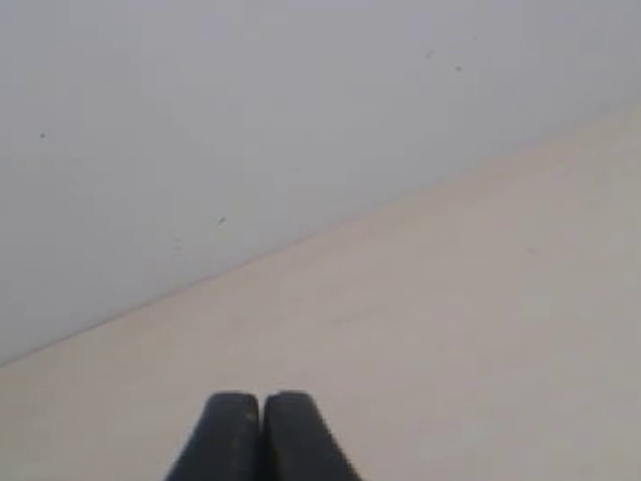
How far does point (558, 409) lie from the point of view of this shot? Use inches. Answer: 17.4
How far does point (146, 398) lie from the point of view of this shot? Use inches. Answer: 23.9
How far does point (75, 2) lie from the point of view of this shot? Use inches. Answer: 23.9
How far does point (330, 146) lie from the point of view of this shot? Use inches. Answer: 26.7
